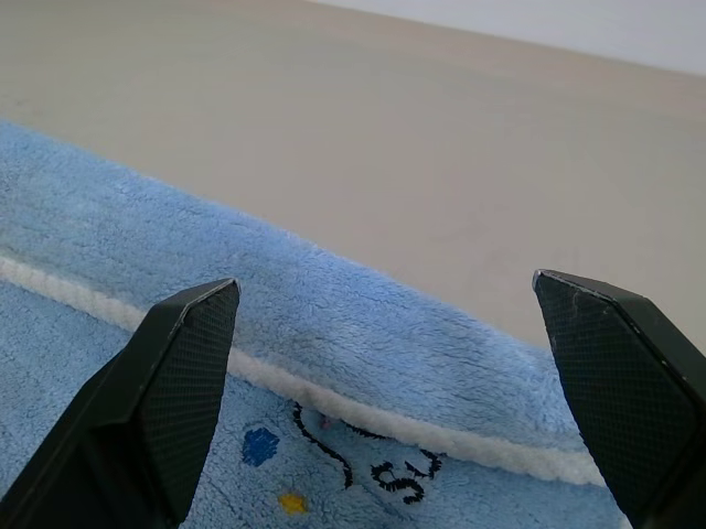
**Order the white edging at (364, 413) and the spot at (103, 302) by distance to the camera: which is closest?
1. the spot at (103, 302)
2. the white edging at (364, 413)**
2

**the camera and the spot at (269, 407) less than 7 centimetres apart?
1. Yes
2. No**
2

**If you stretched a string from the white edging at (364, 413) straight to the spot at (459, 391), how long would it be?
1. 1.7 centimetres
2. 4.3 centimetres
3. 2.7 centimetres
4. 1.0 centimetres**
3

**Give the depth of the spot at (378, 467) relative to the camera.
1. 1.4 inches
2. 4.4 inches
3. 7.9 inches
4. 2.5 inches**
2

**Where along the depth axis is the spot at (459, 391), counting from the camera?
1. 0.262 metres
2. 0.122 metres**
2

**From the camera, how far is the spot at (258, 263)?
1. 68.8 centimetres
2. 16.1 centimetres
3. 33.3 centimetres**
2

